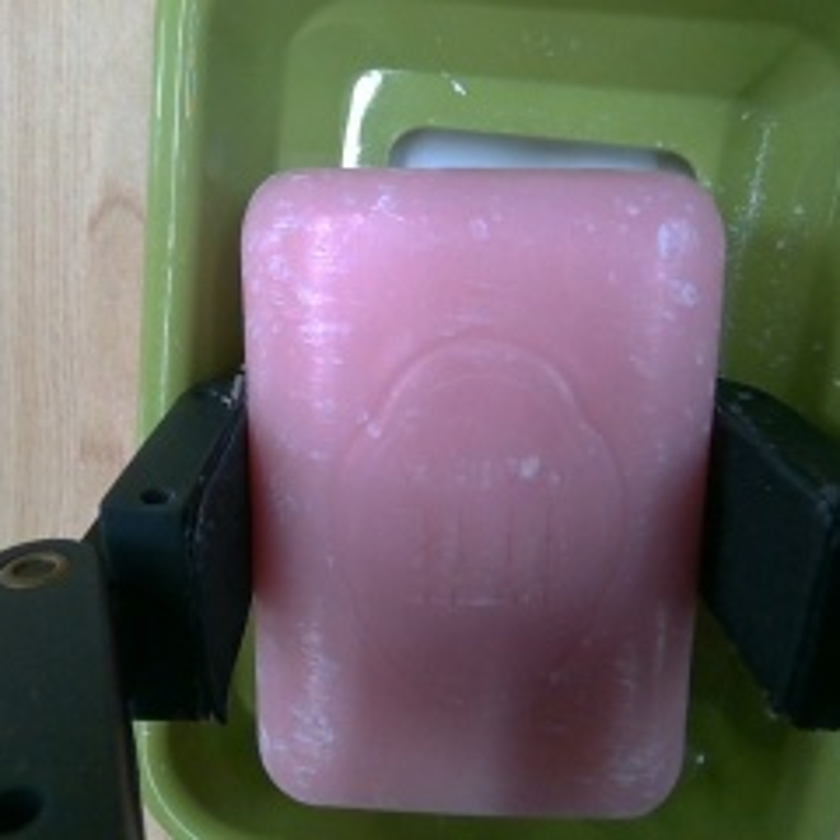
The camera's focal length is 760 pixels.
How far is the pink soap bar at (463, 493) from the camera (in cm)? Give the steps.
Physical size: about 4.5 cm
Edges: (253, 493), (701, 493)
Apparent size = 701 - 253 = 448 px
Depth = focal length * physical size / apparent size = 760 * 4.5 / 448 = 7.6 cm
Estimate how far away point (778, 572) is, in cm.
7.2
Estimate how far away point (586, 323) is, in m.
0.070
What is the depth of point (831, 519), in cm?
6.6
